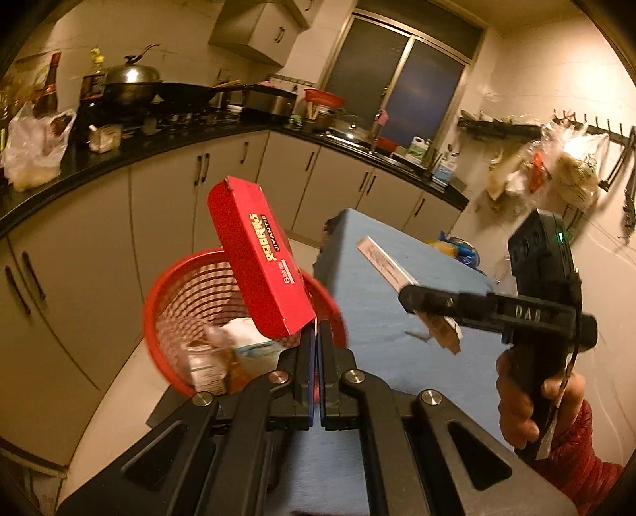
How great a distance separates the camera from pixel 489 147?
48.15 inches

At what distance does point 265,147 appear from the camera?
146.4 cm

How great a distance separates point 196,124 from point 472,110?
206.2 centimetres

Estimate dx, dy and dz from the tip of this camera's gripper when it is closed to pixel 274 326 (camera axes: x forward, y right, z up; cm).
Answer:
(-3.2, -1.7, 0.9)

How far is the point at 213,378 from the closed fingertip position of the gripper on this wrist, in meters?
0.182

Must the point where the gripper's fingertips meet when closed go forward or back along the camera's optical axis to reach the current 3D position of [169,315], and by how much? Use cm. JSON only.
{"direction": "forward", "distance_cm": 9.4}

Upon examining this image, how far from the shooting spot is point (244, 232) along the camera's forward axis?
0.100m

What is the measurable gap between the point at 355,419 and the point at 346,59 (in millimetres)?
2295

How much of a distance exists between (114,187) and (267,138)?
3.920 ft

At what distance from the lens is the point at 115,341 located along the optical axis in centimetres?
61.1

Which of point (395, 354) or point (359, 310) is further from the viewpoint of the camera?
point (359, 310)

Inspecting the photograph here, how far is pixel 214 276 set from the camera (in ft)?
0.950

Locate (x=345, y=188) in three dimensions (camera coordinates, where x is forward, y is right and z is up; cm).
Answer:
(155.3, 19.1, 50.3)

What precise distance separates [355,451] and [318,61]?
2.267 metres

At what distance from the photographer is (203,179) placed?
90.5 cm

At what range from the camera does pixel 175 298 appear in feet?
0.779

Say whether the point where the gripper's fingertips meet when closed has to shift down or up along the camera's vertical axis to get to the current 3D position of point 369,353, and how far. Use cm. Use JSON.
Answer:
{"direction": "down", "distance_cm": 8.5}

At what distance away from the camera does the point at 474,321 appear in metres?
0.138

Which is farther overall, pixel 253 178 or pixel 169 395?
pixel 253 178

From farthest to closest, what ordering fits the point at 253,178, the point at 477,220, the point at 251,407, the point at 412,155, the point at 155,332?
the point at 412,155, the point at 253,178, the point at 477,220, the point at 155,332, the point at 251,407

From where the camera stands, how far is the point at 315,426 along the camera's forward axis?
20.6 cm

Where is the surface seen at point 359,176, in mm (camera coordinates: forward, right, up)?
(1491, 282, 572)

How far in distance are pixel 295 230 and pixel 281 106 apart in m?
0.896

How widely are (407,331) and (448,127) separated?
200.6 centimetres

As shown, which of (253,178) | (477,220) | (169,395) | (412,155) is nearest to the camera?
(169,395)

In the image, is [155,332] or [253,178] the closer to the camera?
[155,332]

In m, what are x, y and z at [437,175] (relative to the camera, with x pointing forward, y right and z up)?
(1.735, 1.000, 0.737)
